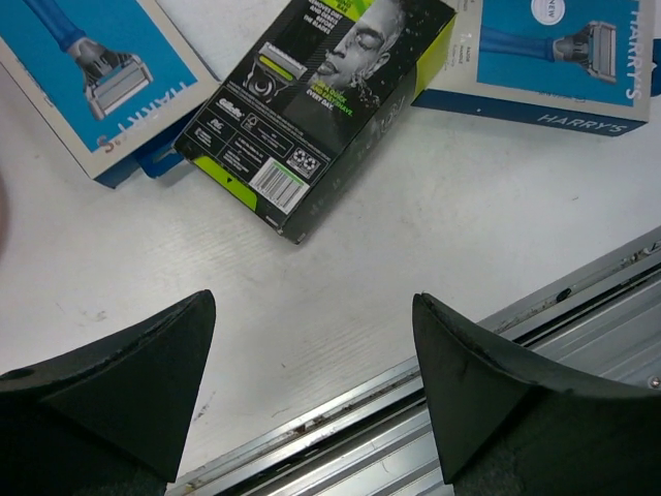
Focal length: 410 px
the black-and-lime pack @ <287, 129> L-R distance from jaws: 2.3 centimetres left
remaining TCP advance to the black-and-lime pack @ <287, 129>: 14.0 centimetres
